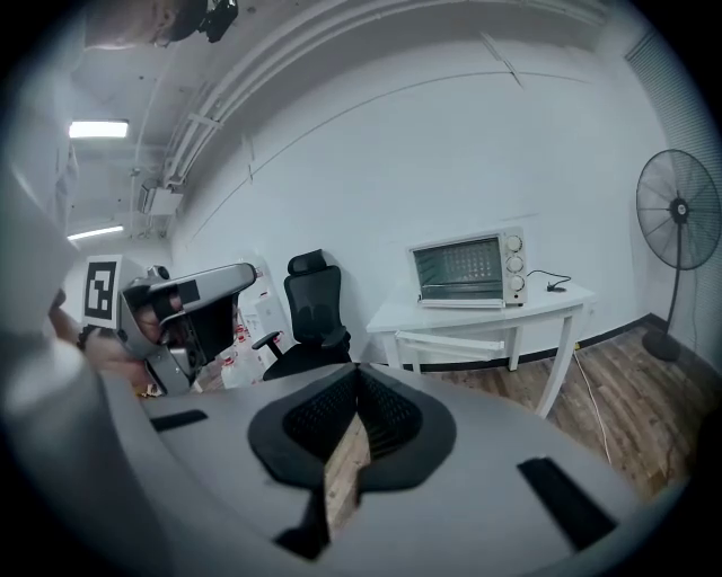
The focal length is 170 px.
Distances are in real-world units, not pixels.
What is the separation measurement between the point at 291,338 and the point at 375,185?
165.9 cm

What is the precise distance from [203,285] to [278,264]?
1.61 metres

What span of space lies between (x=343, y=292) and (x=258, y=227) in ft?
3.75

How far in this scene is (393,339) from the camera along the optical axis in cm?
65.0

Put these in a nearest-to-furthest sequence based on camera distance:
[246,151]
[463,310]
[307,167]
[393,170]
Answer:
1. [463,310]
2. [393,170]
3. [307,167]
4. [246,151]

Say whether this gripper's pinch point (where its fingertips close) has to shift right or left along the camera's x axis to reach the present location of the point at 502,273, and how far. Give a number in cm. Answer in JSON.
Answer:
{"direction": "right", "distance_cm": 48.0}

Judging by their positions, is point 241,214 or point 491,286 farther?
point 241,214

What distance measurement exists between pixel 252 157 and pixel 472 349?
2.39 meters

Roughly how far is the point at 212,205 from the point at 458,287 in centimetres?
301.0

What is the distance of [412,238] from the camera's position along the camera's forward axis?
1.07 metres

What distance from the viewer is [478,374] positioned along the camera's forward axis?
1.02 metres

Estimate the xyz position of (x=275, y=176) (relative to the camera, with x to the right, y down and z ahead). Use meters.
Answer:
(-0.777, -1.002, 1.363)

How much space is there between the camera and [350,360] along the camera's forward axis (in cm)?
105.0

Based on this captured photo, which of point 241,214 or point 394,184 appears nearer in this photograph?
point 394,184

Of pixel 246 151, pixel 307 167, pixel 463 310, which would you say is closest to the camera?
pixel 463 310

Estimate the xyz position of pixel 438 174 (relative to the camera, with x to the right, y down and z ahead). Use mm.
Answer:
(504, -683, 908)

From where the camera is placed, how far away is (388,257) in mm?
1162

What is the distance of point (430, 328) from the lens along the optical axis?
569 mm

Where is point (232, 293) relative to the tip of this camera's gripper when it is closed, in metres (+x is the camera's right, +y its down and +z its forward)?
(-0.115, -0.042, 0.037)

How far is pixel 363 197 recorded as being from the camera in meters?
1.12

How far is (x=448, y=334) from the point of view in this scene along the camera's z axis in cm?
56.6

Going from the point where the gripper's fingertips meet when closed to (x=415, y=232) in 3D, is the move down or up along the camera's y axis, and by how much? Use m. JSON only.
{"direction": "up", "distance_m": 0.377}

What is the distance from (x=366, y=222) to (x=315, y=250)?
48.1 cm

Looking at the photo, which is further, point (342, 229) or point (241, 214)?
point (241, 214)

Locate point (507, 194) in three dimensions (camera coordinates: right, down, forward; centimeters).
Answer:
(91.1, -53.9, 77.3)

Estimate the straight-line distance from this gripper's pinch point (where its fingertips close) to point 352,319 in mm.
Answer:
1312

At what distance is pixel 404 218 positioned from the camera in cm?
105.8
